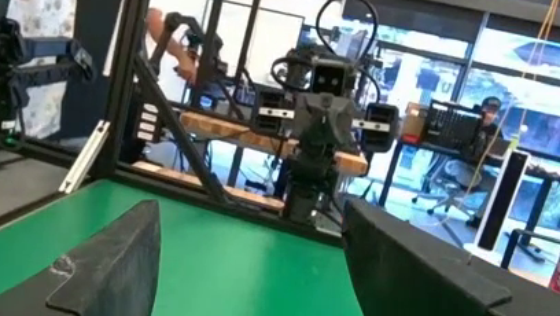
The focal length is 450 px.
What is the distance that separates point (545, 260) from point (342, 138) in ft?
12.634

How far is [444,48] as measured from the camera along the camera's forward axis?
14.185 ft

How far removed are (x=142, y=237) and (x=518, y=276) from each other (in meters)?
0.063

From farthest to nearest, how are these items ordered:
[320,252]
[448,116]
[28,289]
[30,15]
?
[448,116] → [30,15] → [320,252] → [28,289]

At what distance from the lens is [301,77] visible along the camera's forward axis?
69.2cm

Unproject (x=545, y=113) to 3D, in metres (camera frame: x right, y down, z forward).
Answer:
(2.343, -0.401, 4.308)

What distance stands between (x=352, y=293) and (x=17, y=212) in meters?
0.460

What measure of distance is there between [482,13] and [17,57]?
4342 millimetres

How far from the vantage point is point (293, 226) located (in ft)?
2.523

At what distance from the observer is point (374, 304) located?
0.095m

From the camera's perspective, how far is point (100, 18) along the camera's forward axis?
3.474 meters

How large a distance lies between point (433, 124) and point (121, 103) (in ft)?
11.302

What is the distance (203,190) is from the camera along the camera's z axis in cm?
81.0

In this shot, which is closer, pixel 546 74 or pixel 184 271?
pixel 184 271

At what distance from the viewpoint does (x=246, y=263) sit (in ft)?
2.021

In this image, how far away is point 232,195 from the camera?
0.820 metres

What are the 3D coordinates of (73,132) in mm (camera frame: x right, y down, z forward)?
(-1659, -203, 3419)

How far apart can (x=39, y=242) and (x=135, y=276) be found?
0.502 meters

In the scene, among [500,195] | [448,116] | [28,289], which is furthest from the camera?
[448,116]

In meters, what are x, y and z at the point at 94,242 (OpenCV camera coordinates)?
(-0.033, 0.015, 0.077)

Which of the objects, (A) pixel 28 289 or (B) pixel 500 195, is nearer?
(A) pixel 28 289

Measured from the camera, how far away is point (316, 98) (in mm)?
597

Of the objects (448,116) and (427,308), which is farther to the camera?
(448,116)
